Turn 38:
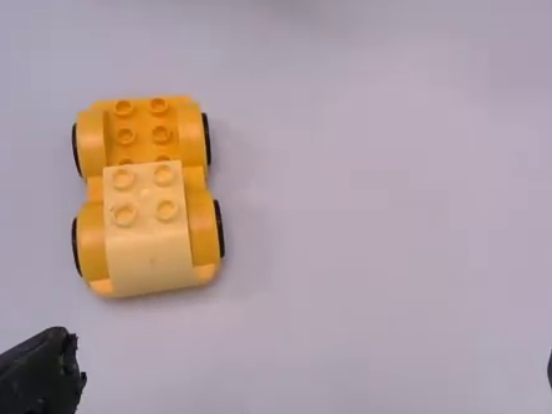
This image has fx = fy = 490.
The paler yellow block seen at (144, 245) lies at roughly 7.4 inches from the camera.
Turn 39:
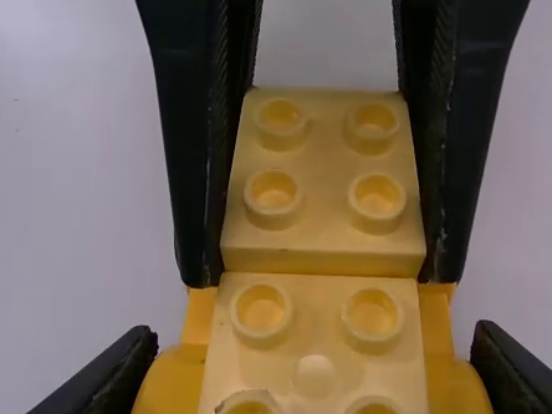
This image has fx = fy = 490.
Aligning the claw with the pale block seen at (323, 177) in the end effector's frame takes 0.1 inches right and 1.4 inches up.
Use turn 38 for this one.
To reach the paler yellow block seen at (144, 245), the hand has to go left.
